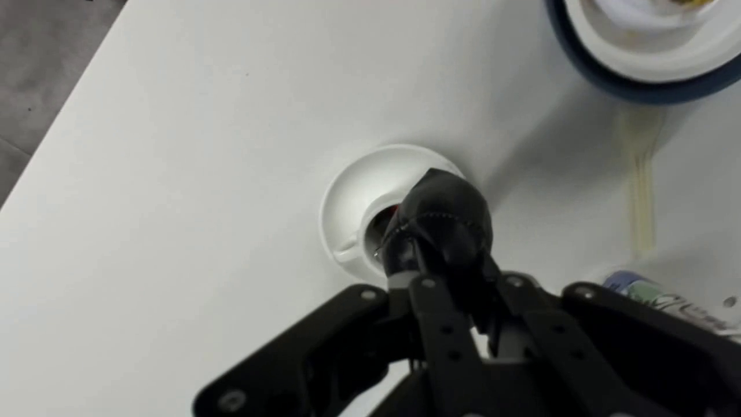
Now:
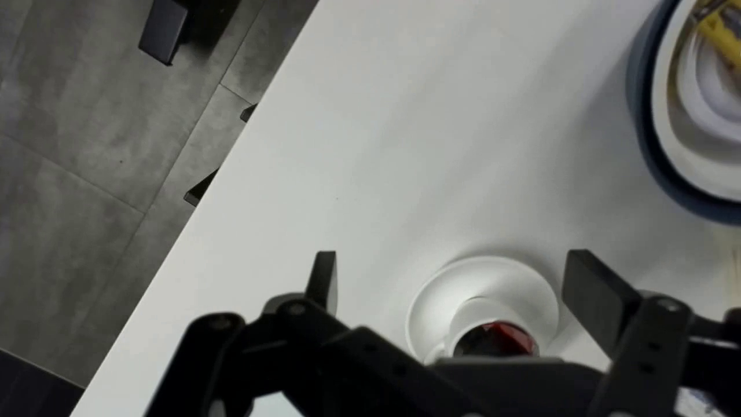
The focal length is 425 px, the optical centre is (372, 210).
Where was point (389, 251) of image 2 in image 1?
[300, 142]
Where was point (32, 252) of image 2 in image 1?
out of view
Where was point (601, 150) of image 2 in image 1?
[518, 42]
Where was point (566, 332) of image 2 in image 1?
hidden
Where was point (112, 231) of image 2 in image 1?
hidden
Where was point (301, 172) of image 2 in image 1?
[202, 39]
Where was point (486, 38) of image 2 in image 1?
out of view
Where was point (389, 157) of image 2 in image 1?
[301, 31]
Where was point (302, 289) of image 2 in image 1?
[203, 183]
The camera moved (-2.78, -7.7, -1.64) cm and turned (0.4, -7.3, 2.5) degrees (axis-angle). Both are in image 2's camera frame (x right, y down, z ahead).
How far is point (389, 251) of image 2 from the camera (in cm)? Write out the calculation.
In image 1: (300, 142)
Lens distortion: small
Corrected for the turn = (300, 142) rotated by (-0.4, 7.3, -2.5) degrees = (352, 148)
Parallax in y = 148 − 251 = -103 px
Pixels from centre = 148 − 210 = -62 px
Depth = (focal length × move down − pixels from centre × move ahead) / parallax = (425 × (-7.7) − (-62) × (-1.64)) / (-103) = (-3272.5 − 101.68) / (-103) = -3374.18 / (-103) = 32.8 cm
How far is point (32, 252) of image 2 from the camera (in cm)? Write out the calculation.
In image 1: out of view, so can't triangulate
Depth by eye ≈ 134.0 cm
